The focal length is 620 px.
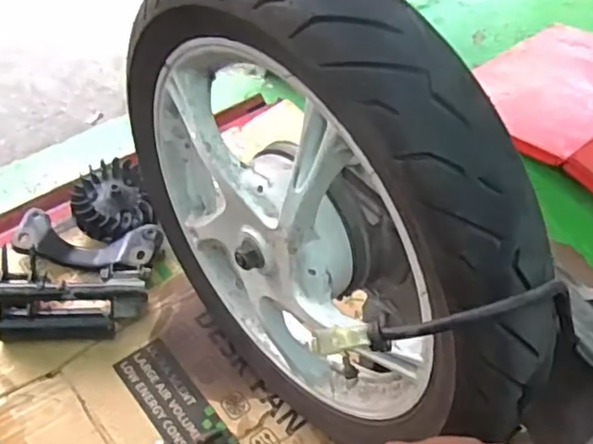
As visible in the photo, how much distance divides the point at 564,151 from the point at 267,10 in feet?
5.630

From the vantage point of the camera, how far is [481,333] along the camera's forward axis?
0.394 meters

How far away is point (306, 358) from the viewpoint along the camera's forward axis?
2.132ft

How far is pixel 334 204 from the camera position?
1.719 ft

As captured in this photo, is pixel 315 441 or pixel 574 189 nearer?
pixel 315 441

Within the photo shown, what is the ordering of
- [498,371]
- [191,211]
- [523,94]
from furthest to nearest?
1. [523,94]
2. [191,211]
3. [498,371]

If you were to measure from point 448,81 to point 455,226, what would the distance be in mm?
82

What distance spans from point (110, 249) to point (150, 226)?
63 millimetres

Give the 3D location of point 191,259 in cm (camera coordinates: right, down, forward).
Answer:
(-13.0, 4.7, 74.3)

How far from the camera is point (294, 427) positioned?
72.8 centimetres

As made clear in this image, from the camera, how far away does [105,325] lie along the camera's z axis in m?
0.754

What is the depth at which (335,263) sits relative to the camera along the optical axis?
531mm

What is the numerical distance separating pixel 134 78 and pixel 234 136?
0.393 meters

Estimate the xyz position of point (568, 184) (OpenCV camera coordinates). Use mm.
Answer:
(775, -100, 1928)

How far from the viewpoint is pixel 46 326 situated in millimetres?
723

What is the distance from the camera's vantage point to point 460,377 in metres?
0.423

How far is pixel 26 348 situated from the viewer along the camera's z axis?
711 millimetres

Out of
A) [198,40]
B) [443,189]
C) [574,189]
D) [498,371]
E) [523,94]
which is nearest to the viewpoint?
[443,189]

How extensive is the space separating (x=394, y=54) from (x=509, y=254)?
132 mm

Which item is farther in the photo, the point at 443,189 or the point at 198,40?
the point at 198,40

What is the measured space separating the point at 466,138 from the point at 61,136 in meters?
1.843

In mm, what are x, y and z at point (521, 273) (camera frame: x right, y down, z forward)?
(129, 31, 378)

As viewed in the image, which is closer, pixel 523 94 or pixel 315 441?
pixel 315 441
